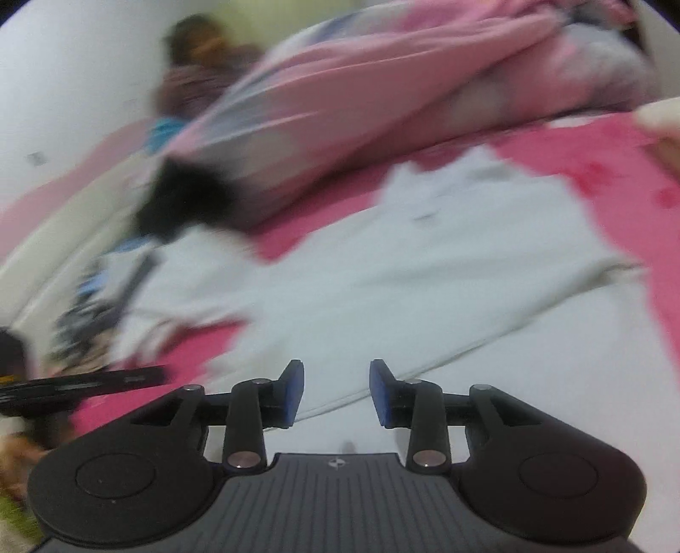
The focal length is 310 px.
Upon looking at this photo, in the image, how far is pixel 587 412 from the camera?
0.457ft

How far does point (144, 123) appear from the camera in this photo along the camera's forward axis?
127.9 cm

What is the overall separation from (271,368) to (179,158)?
48.6 cm

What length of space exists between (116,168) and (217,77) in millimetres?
741

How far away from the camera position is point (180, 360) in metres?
0.419

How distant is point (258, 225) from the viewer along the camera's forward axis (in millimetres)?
673

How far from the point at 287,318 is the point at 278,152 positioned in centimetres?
32.7

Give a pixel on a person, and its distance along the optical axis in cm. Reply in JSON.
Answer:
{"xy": [199, 55], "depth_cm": 76.0}

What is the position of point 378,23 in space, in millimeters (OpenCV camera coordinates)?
(66, -442, 382)

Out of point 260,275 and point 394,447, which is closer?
point 394,447

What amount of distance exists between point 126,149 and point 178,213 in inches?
43.31

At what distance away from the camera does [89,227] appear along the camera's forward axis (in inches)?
39.44

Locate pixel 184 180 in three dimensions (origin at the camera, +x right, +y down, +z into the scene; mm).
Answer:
(-304, -219, 548)

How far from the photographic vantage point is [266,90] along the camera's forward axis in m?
0.449

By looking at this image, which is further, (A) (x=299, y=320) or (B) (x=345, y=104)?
(B) (x=345, y=104)

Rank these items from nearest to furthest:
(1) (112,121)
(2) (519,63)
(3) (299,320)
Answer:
1. (3) (299,320)
2. (2) (519,63)
3. (1) (112,121)

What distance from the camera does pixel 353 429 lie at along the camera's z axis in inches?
8.77

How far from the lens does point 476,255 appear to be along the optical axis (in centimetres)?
28.6
